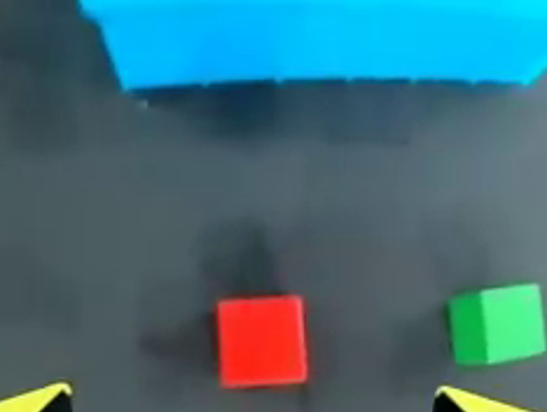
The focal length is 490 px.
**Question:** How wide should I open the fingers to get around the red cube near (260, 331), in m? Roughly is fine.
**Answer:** Approximately 0.03 meters.

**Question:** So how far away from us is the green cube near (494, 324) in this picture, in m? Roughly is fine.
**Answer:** Roughly 0.18 meters.

